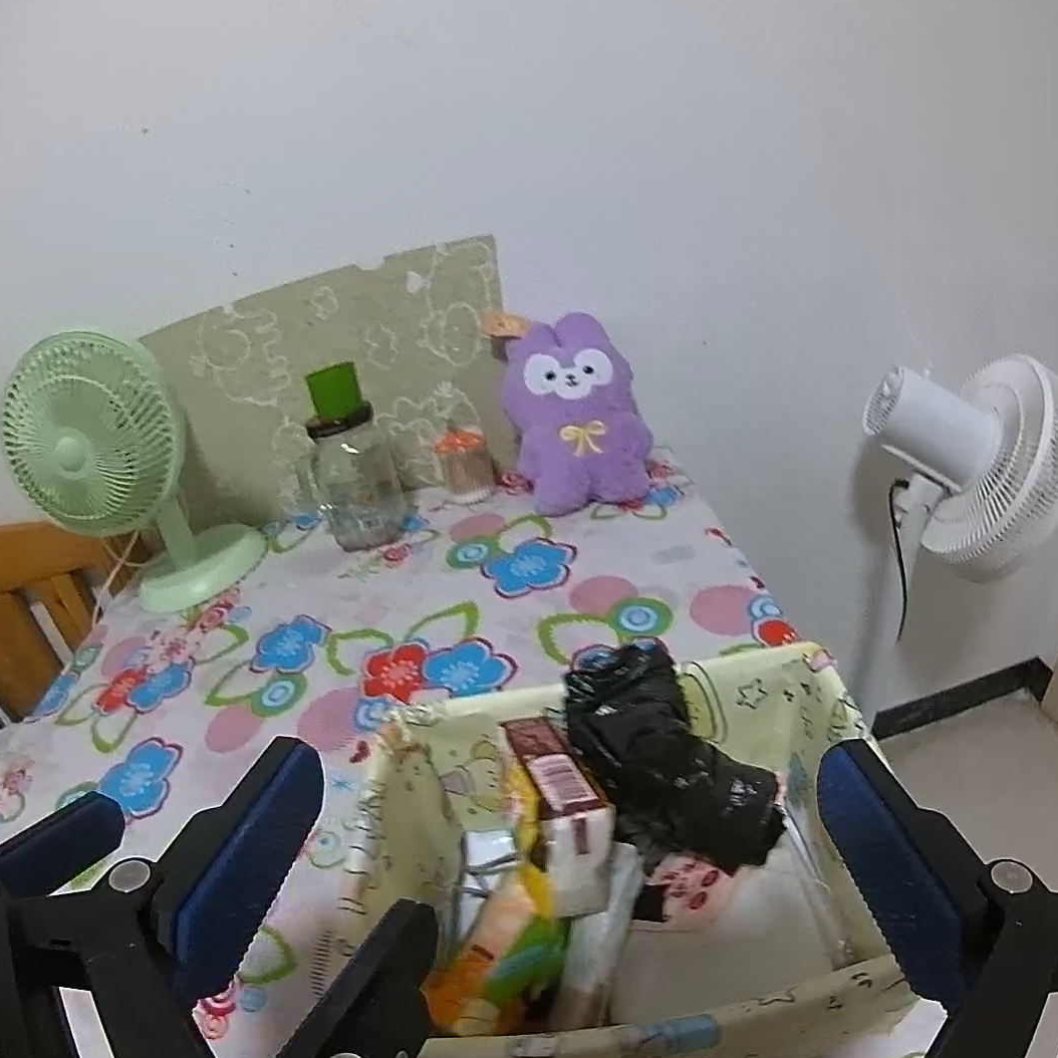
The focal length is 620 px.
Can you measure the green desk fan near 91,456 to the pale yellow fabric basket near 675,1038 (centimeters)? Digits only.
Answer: 60.2
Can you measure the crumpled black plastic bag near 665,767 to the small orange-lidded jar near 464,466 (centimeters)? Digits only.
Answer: 50.5
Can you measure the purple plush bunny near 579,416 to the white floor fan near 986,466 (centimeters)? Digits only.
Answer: 46.8
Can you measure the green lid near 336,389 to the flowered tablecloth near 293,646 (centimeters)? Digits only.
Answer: 24.6
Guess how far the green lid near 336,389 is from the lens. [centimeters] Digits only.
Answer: 54.7
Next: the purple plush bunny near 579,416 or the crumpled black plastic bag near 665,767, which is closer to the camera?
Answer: crumpled black plastic bag
